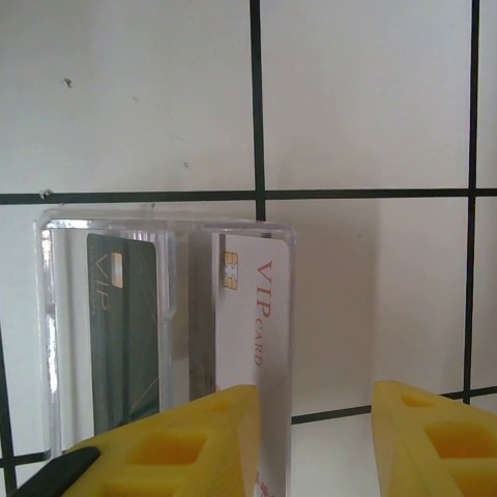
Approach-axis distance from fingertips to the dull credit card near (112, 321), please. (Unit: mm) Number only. 59
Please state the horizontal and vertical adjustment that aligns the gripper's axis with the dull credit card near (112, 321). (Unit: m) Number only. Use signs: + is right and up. (-0.076, -0.020)
